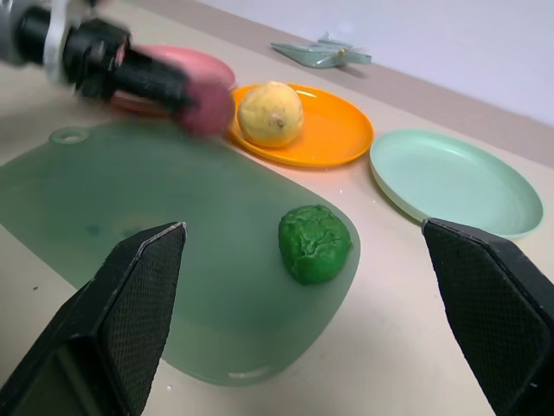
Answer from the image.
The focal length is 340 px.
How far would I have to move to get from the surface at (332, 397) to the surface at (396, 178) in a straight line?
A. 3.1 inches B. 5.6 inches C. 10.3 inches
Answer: C
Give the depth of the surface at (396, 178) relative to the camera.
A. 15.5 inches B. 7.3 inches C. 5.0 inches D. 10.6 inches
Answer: A
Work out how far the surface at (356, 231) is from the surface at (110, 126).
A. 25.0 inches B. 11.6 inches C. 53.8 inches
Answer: B
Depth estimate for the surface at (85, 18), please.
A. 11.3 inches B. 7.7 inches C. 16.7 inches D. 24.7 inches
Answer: A
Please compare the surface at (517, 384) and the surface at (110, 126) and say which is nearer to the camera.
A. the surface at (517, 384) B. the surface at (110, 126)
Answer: A
